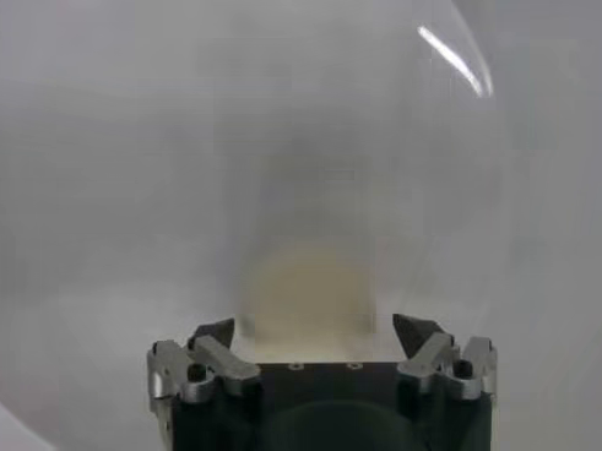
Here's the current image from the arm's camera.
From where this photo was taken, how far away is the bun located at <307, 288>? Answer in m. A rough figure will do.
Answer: Around 0.24 metres
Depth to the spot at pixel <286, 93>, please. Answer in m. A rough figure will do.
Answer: Around 0.23 metres
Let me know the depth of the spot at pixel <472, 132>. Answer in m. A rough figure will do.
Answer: Around 0.25 metres
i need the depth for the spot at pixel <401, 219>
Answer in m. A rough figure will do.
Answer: Around 0.26 metres
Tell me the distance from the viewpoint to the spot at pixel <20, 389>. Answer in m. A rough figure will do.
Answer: Around 0.19 metres
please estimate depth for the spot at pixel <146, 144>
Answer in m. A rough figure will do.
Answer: Around 0.21 metres
